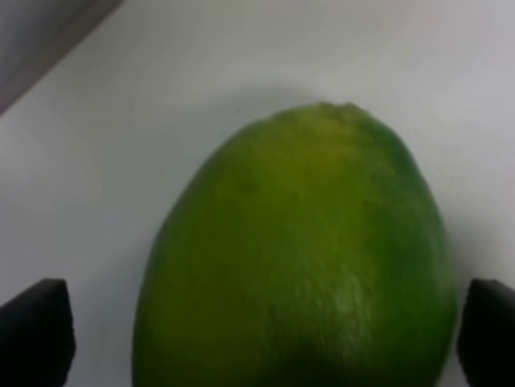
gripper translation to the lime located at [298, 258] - Right by 3 millimeters, up by 31 millimeters, back by 23 millimeters.
